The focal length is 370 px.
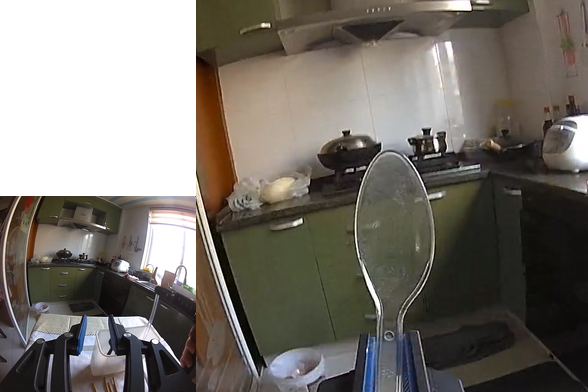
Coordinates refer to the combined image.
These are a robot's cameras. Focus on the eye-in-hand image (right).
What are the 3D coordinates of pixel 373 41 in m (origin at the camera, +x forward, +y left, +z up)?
(1.955, 0.095, 0.864)

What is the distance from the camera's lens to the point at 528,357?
4.786 ft

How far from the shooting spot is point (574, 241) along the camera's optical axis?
1127 millimetres

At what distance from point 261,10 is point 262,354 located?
5.719 feet

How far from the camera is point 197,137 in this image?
155.4 centimetres

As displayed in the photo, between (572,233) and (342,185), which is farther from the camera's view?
(342,185)

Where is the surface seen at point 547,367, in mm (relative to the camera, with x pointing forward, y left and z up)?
(1351, -665, -698)

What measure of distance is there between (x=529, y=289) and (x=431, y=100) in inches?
48.79

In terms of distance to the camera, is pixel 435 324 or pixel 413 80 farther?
pixel 413 80

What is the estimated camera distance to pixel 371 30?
1.83 metres

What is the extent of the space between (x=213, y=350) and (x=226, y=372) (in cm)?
13.5

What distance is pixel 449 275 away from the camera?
1787 millimetres

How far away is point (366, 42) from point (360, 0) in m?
0.25

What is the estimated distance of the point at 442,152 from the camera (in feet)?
6.43

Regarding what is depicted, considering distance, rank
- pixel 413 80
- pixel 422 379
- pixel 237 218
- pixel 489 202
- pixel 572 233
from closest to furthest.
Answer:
1. pixel 422 379
2. pixel 572 233
3. pixel 237 218
4. pixel 489 202
5. pixel 413 80

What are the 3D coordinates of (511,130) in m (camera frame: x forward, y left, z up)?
(2.091, -0.691, 0.397)

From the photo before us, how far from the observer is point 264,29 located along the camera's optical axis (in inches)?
63.14

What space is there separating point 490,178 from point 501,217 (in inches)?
7.53

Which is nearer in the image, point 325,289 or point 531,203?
point 531,203

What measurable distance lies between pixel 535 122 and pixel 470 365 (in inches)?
54.09

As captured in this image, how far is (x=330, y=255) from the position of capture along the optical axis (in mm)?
1676

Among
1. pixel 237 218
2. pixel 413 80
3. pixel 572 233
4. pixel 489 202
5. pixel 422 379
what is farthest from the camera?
pixel 413 80

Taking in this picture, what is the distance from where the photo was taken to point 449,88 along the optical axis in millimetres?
2211
